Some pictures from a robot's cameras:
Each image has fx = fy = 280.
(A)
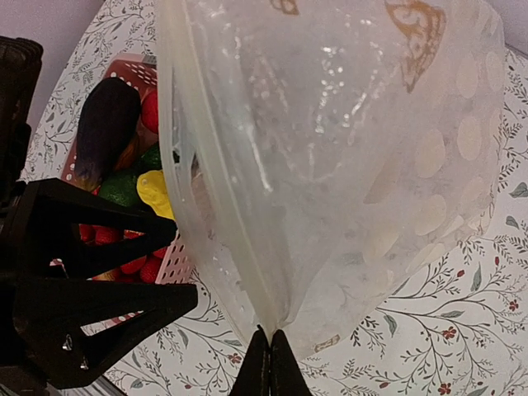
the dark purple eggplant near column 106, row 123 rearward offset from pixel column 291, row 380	21 centimetres
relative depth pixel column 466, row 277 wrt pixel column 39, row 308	17 centimetres
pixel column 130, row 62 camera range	30 centimetres
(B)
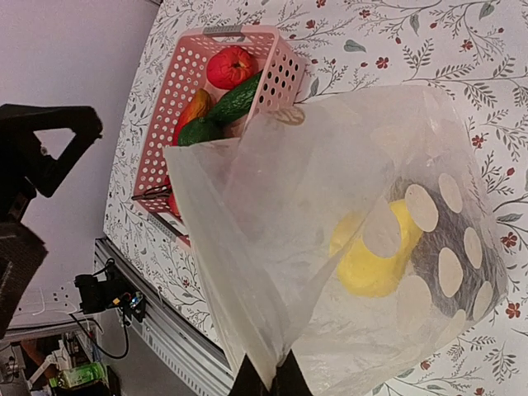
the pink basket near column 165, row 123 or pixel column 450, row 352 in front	Pixel column 450, row 352
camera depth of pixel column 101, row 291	54 centimetres
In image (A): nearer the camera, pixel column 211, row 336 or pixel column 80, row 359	Pixel column 80, row 359
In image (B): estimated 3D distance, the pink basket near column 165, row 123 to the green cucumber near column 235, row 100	14 centimetres
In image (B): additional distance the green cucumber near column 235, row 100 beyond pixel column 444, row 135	12 centimetres
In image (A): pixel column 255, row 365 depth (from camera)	7 centimetres
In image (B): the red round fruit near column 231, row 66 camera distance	36 centimetres
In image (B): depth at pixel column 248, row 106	37 centimetres
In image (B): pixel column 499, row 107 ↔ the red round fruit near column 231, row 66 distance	33 centimetres
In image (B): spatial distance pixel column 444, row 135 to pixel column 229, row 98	27 centimetres
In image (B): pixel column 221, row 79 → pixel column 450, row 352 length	45 centimetres
